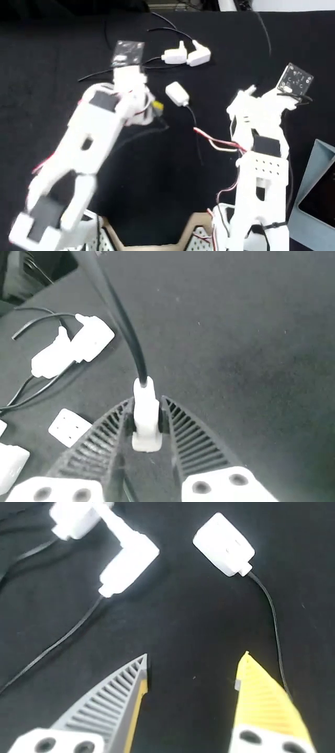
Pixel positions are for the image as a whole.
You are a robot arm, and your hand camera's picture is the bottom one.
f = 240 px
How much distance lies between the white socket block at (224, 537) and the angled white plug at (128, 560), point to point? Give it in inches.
3.4 in

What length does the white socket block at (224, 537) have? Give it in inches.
2.3 in

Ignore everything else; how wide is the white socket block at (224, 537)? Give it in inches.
1.4 in

